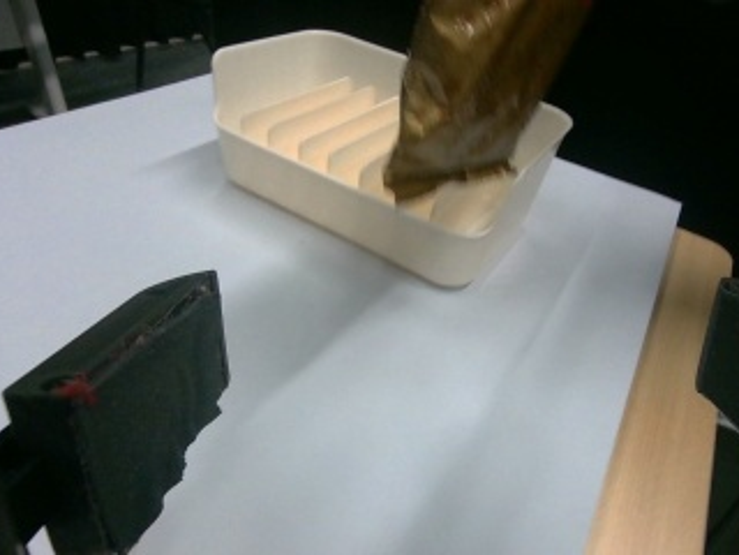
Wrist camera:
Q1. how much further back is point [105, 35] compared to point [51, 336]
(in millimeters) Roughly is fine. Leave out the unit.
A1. 1915

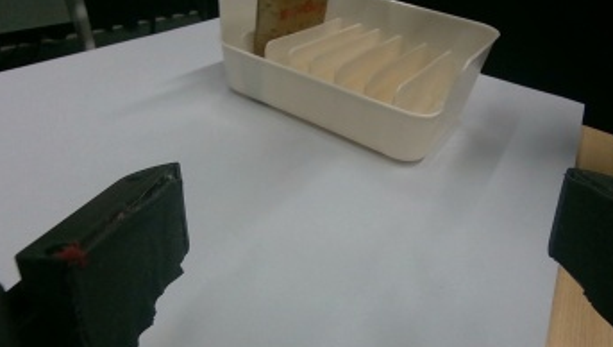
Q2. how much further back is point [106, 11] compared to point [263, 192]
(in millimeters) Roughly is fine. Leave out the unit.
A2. 1892

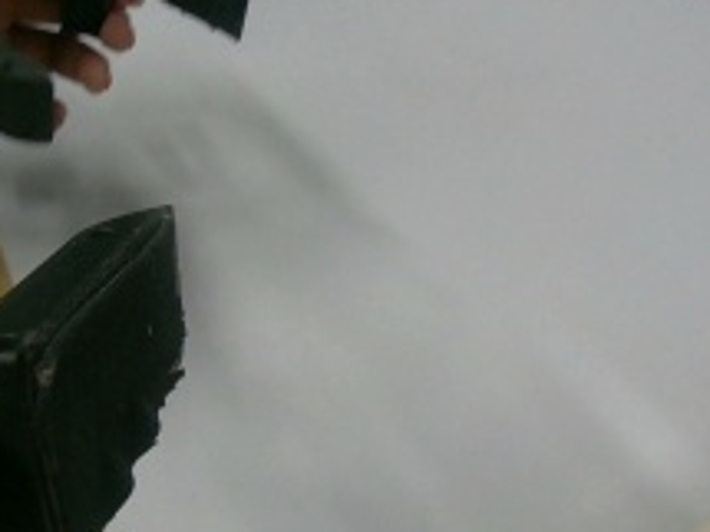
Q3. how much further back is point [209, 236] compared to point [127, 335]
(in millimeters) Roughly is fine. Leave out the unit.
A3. 273

